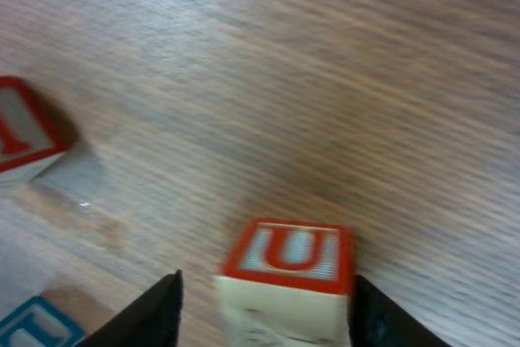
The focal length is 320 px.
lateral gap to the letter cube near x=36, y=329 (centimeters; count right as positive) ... -9.7
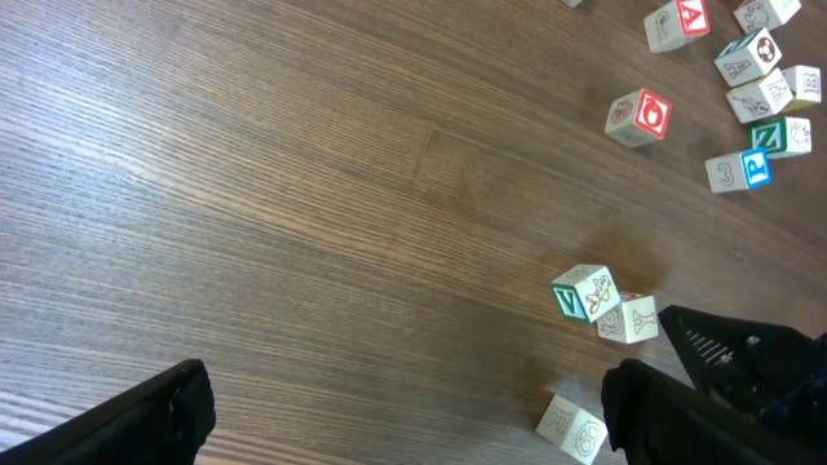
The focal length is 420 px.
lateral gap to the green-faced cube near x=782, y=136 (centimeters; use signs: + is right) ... +31.5
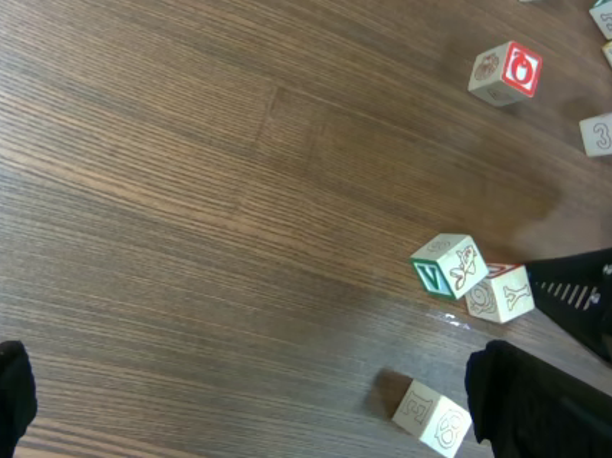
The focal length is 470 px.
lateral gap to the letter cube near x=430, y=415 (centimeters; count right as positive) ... +10.5
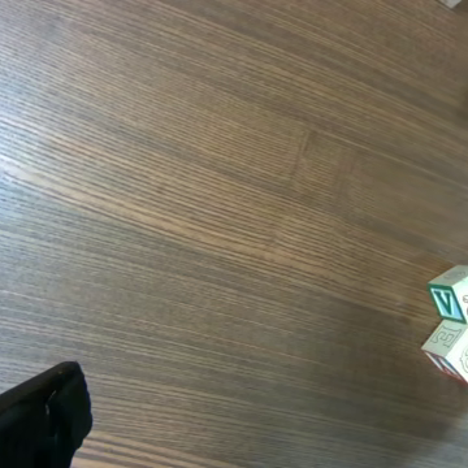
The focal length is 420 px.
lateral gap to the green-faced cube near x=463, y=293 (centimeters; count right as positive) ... +11.6
